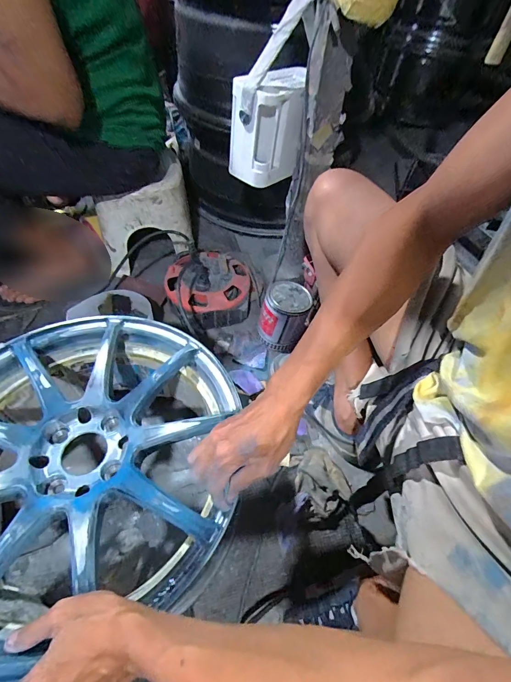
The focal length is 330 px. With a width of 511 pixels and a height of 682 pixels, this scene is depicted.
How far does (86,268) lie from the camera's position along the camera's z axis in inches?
31.20

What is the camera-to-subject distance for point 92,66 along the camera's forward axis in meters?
0.51

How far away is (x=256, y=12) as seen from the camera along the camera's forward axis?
2.051 feet

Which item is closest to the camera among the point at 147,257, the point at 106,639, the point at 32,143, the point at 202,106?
the point at 106,639

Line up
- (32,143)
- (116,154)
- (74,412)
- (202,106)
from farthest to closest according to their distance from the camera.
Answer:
(202,106) > (116,154) > (32,143) > (74,412)

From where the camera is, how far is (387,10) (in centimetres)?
44.0

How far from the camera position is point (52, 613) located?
0.989 feet

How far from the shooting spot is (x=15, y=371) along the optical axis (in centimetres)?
51.0

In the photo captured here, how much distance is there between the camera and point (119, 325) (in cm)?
54.9

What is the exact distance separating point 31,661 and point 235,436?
0.27 metres

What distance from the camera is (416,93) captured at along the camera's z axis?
54.55 inches

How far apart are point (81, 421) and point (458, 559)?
468mm

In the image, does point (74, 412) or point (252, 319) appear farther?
point (252, 319)

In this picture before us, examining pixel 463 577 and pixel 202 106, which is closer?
pixel 463 577

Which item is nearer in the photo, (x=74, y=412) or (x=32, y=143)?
(x=74, y=412)

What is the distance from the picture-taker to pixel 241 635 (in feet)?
0.73

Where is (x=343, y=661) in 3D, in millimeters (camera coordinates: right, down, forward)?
(47, 171, 178)

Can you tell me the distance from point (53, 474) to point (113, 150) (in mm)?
561

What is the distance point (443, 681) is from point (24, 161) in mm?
788

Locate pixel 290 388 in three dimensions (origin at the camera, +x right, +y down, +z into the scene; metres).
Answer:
(0.037, 0.051, 0.357)

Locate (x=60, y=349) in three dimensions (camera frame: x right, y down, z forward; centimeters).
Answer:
(-31.8, 1.4, 54.2)

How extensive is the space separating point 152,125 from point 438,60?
4.405 feet

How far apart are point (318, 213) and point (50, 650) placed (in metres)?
0.57
